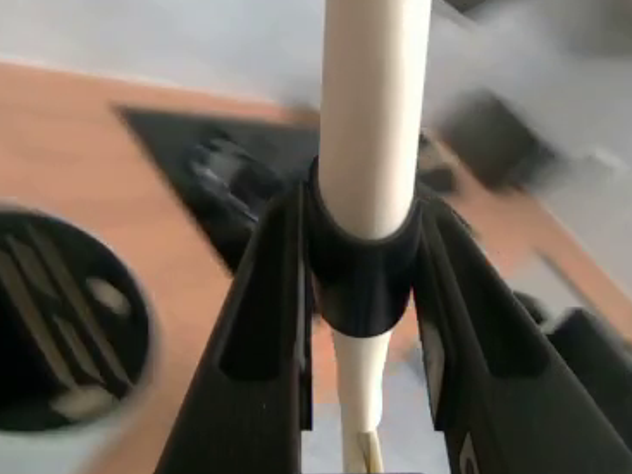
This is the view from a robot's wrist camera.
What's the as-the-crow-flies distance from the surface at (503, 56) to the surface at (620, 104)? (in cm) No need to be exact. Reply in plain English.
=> The real-world distance between the surface at (503, 56) and the surface at (620, 104) is approximately 37 centimetres.
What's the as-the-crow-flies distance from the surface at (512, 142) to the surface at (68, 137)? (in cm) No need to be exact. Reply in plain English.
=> The real-world distance between the surface at (512, 142) and the surface at (68, 137) is approximately 115 centimetres.
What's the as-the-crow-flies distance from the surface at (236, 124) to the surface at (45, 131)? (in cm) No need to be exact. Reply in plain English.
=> The real-world distance between the surface at (236, 124) and the surface at (45, 131) is approximately 36 centimetres.
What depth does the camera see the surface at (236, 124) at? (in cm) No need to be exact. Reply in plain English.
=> In camera coordinates, the surface at (236, 124) has a depth of 100 centimetres.
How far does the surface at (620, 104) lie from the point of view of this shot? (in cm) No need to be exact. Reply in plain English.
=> The scene depth at the surface at (620, 104) is 159 centimetres.
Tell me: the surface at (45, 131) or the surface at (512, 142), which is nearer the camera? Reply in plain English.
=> Measured from the camera, the closer of the surface at (45, 131) and the surface at (512, 142) is the surface at (45, 131).
